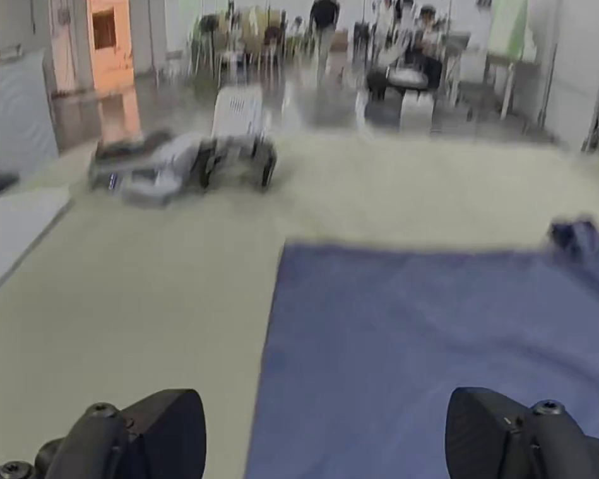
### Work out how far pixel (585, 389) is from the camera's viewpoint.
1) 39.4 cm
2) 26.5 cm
2

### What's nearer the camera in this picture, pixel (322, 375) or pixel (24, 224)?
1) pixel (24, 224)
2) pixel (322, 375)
2

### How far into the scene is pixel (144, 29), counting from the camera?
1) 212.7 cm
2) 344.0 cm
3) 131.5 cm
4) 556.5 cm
4

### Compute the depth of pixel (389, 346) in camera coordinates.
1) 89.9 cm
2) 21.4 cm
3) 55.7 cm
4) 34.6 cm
4

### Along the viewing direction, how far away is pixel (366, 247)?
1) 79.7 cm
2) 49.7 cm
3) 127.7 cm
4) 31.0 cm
2

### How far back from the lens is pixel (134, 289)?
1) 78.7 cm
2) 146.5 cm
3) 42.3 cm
3

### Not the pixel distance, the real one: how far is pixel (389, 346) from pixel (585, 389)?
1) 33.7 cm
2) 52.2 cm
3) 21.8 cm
3

